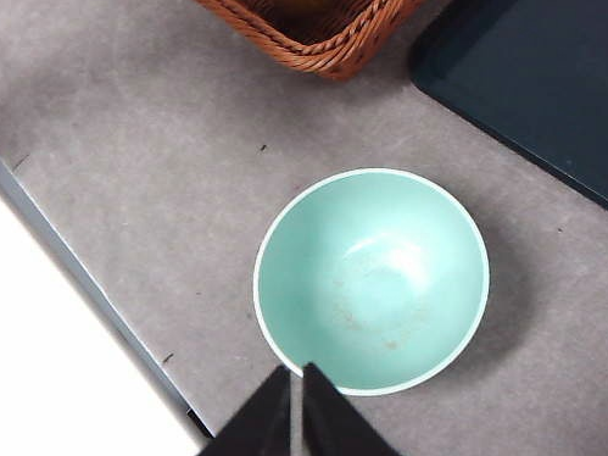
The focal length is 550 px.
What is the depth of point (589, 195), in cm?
31.0
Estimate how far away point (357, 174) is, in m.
0.297
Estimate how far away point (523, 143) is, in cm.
32.9
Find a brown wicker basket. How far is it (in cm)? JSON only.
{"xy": [308, 15], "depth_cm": 39.1}
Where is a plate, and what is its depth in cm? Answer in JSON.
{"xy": [576, 70], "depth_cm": 33.5}
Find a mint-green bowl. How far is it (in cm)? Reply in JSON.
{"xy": [372, 279], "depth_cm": 33.0}
